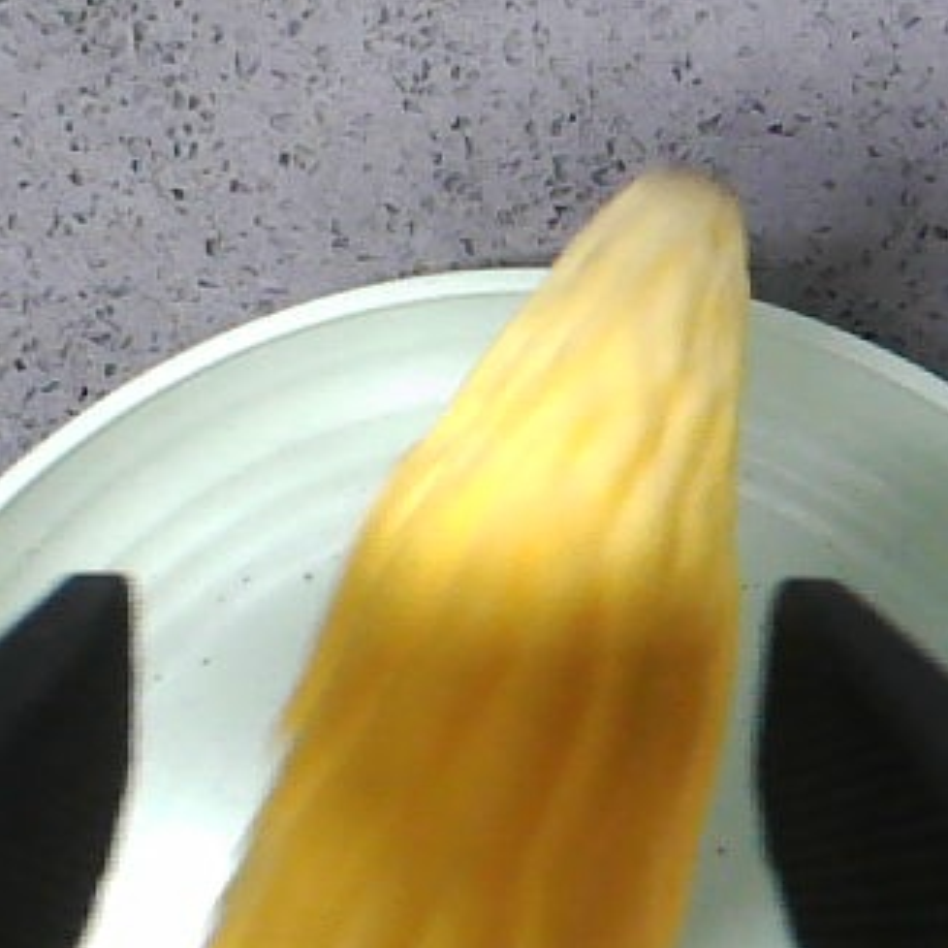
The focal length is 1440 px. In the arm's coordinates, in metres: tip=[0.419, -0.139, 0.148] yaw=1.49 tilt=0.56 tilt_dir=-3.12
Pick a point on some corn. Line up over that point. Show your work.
Corn: pixel (455, 894)
Where the gripper would land: (459, 685)
Gap right in the image ≈ 0.000 m
Gap up in the image ≈ -0.016 m
Image right, in the arm's axes = (cos(yaw), sin(yaw)) = (cos(1.49), sin(1.49)) = (0.081, 0.997)
Image up, in the arm's axes = (-sin(yaw), cos(yaw)) = (-0.997, 0.081)
Move = gap right × image right + gap up × image up = 0.000 × (0.081, 0.997) + (-0.016) × (-0.997, 0.081) = (0.016, -0.001) m
Target = tip + move = (0.419, -0.139) + (0.016, -0.001) = (0.435, -0.140) m
Distance to move = √(0.016² + (-0.001)²) = 0.016 m
Lined up to begin with (within 0.02 m)? 0.016 < 0.02, so yes
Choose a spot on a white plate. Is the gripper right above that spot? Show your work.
White plate: pixel (216, 484)
Where the gripper would land: (459, 685)
Gap right in the image ≈ -0.036 m
Gap up in the image ≈ 0.022 m
Image right, in the arm's axes = (cos(yaw), sin(yaw)) = (cos(1.49), sin(1.49)) = (0.081, 0.997)
Image up, in the arm's axes = (-sin(yaw), cos(yaw)) = (-0.997, 0.081)
Move = gap right × image right + gap up × image up = -0.036 × (0.081, 0.997) + 0.022 × (-0.997, 0.081) = (-0.025, -0.034) m
Target = tip + move = (0.419, -0.139) + (-0.025, -0.034) = (0.394, -0.173) m
Distance to move = √((-0.025)² + (-0.034)²) = 0.042 m
Lined up (within 0.02 m)? 0.042 ≥ 0.02, so no
